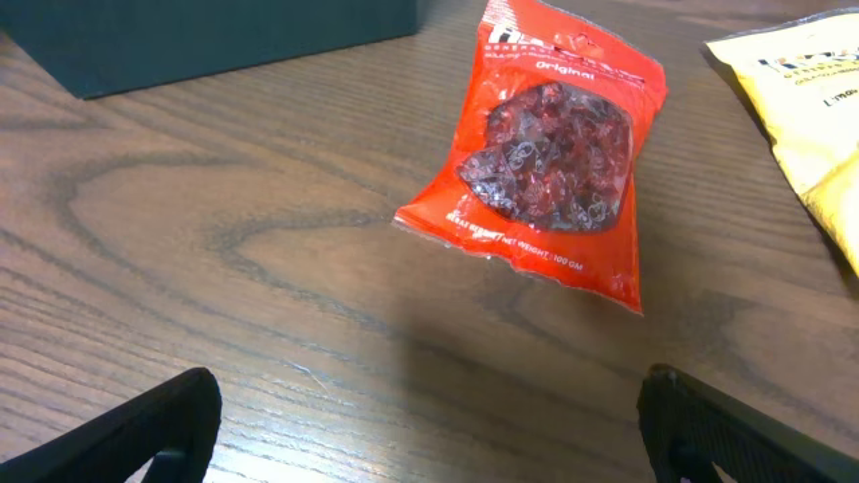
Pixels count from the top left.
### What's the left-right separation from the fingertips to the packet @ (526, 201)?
4.4 centimetres to the right

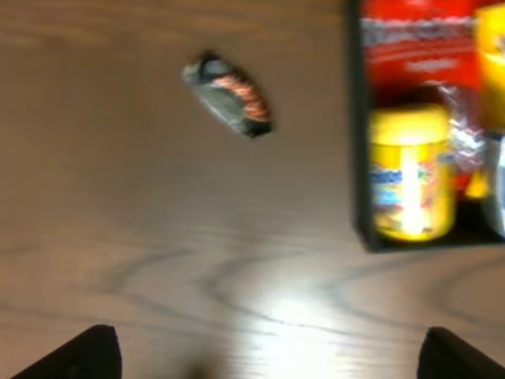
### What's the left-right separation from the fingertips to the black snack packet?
3.0 centimetres to the left

